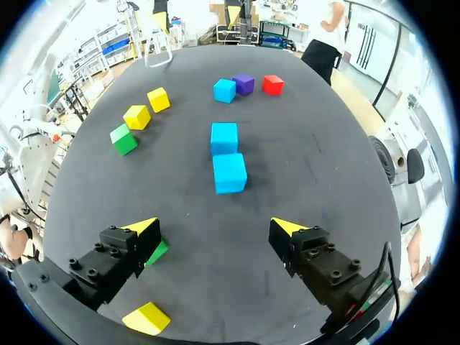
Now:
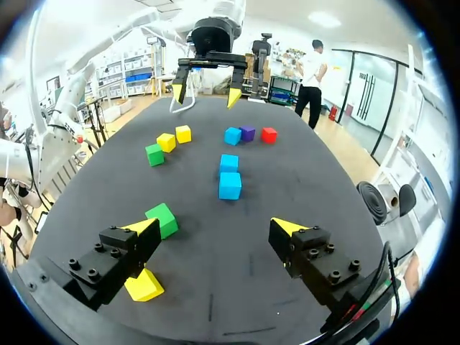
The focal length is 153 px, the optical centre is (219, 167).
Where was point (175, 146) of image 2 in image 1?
[150, 119]
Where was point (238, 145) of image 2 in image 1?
[235, 102]
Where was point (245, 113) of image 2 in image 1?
[237, 60]
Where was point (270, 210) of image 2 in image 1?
[288, 201]
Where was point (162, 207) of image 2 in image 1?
hidden
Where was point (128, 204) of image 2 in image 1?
[106, 218]
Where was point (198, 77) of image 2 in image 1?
[179, 32]
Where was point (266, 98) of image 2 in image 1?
[257, 43]
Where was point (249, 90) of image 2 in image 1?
[238, 36]
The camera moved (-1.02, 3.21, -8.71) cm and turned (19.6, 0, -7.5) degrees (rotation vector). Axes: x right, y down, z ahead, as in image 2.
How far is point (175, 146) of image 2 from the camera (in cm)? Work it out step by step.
In image 1: (150, 119)
Lens distortion: too large to triangulate
Depth ≈ 33.5 cm
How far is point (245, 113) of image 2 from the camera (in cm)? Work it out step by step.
In image 1: (237, 60)
Lens distortion: too large to triangulate
Depth ≈ 53.6 cm
